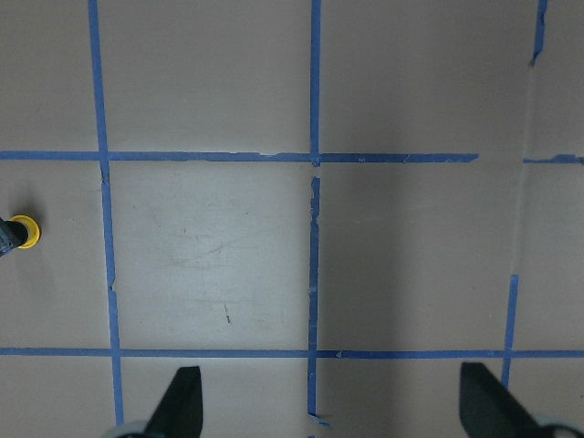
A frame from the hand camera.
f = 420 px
How much distance separates the camera from the spot at pixel column 304, row 166?
[1] 26.8 cm
[2] 48.2 cm
[3] 14.9 cm
[2] 48.2 cm

depth from camera for the spot at pixel column 96, row 256
[1] 108.5 cm
[2] 49.8 cm
[2] 49.8 cm

The spot at pixel column 464, row 347: more than 30 cm from the lens or not?
[1] Yes
[2] No
[1] Yes

